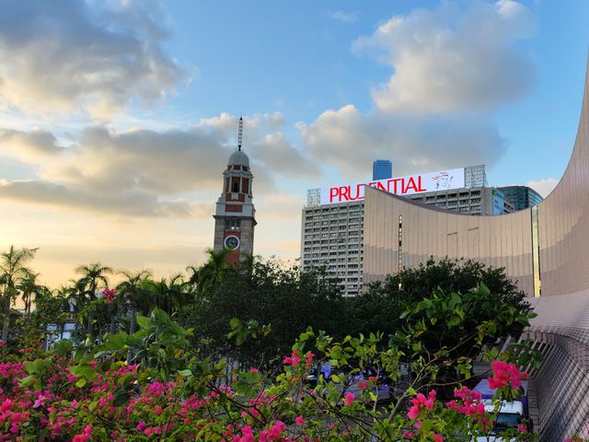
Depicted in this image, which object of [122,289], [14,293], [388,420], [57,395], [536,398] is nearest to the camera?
[388,420]

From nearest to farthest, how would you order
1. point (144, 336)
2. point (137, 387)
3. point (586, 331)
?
point (144, 336) → point (137, 387) → point (586, 331)

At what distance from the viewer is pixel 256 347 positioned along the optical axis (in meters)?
27.1

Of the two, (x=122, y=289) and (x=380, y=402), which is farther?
(x=122, y=289)

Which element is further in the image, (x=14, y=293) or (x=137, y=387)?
(x=14, y=293)

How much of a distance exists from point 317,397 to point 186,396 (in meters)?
2.56

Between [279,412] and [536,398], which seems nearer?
[279,412]

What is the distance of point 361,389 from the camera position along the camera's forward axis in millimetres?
8117

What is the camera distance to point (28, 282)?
40.5 m

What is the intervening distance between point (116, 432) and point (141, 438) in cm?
51

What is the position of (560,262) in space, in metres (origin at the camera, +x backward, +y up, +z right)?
(-59.09, -4.53, 28.81)

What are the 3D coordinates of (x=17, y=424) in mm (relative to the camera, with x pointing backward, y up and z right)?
(-8016, -2990, -4070)

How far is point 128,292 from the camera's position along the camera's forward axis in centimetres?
4953

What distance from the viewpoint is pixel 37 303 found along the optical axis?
3294 cm

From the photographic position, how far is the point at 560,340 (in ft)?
105

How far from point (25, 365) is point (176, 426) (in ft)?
9.23

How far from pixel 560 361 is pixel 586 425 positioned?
721 inches

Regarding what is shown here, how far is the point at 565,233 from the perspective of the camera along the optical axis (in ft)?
183

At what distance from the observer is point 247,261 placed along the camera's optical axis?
112ft

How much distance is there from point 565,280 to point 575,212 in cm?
1072

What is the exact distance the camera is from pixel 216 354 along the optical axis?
31.0 m

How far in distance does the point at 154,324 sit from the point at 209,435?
5.72 ft

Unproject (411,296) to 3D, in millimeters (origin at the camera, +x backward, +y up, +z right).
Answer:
(-41500, -5766, 8912)
